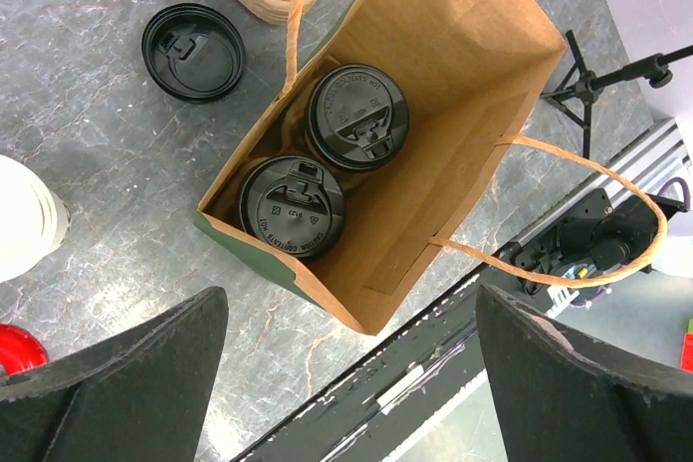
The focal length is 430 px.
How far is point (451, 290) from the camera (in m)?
0.558
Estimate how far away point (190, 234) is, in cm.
43.6
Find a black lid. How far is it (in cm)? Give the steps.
Pixel: (194, 52)
Endpoints: (148, 68), (240, 37)
Size in the image = sqrt((240 - 148)^2 + (68 - 37)^2) = 97 px
True size ≈ 9.2 cm
Depth = focal length * true size / size in the image = 430 * 9.2 / 97 = 40.8 cm
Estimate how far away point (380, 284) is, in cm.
25.3
